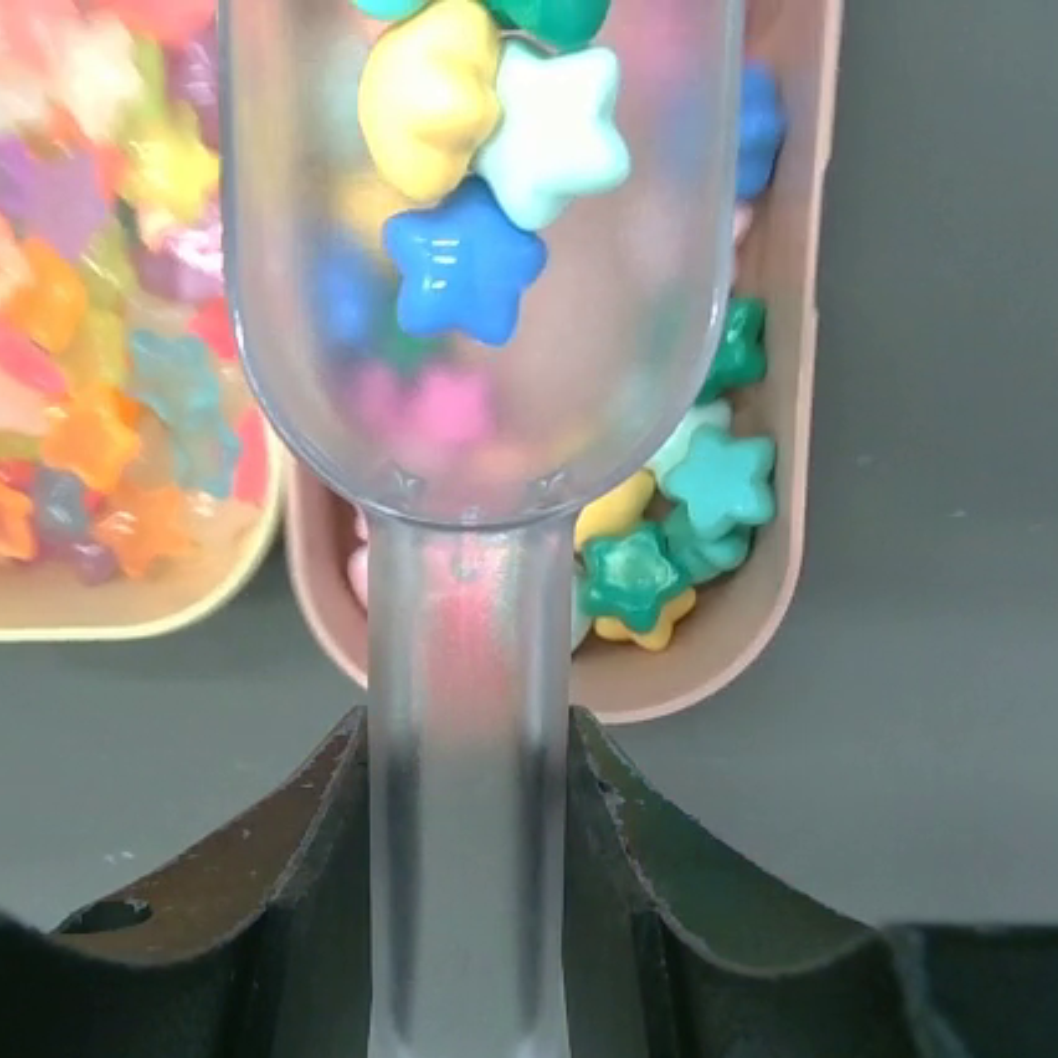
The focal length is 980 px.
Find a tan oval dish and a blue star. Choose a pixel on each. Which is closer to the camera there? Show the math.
Tan oval dish: at (627, 684), depth: about 21.1 cm
Blue star: at (460, 254), depth: about 10.2 cm
Depths: 10.2 < 21.1
Answer: blue star
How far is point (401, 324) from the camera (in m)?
0.104
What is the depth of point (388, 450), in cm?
10.8
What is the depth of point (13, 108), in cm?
18.4
